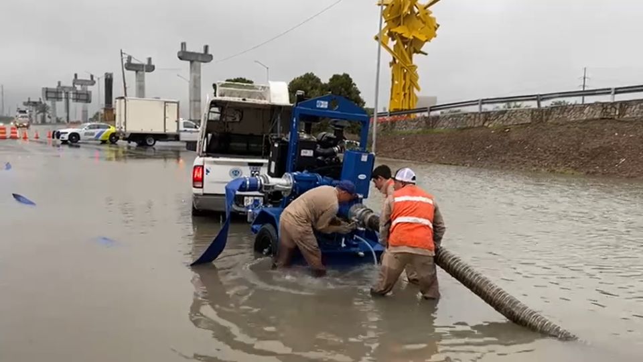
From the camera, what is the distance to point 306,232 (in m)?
6.52

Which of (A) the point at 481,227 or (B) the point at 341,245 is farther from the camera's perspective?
(A) the point at 481,227

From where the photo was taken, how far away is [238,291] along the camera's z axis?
20.5ft

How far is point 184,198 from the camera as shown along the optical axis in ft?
44.1

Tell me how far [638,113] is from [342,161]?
20602 mm

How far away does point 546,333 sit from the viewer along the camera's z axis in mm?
5145

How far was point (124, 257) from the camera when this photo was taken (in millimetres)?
7605

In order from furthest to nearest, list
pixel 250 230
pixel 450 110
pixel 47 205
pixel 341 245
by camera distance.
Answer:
pixel 450 110, pixel 47 205, pixel 250 230, pixel 341 245

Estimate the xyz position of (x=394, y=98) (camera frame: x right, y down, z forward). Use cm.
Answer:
(500, -563, 4066)

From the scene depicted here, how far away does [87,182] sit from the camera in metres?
15.9

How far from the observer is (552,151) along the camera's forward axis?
78.8ft

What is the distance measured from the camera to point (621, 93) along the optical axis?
2481 centimetres

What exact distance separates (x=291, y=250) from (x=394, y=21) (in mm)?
34205

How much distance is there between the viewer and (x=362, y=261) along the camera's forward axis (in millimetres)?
7223

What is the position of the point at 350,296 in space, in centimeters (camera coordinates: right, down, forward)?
(30, 120, 618)

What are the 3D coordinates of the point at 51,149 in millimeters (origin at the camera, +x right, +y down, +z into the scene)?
(-14370, -1692, 31734)

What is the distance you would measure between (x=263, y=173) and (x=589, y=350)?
19.5 ft

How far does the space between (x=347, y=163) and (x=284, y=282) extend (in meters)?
1.57

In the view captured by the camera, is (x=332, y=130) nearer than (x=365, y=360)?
No

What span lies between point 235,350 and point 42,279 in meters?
2.96

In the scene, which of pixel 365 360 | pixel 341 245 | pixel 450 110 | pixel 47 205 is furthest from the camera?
pixel 450 110

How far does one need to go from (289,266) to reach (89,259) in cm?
256

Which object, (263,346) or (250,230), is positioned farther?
(250,230)
